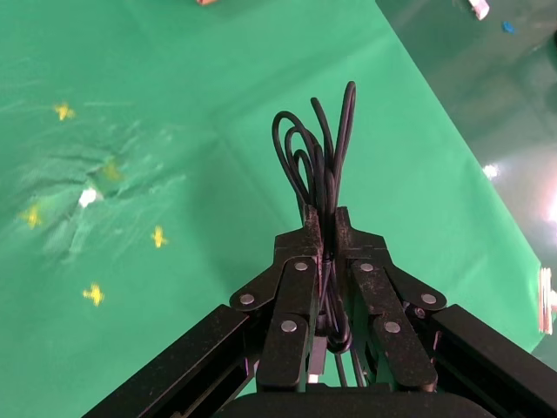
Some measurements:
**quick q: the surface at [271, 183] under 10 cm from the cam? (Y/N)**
N

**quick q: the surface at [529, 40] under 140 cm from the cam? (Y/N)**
Y

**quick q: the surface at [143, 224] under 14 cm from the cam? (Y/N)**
N

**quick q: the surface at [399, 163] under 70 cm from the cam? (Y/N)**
Y

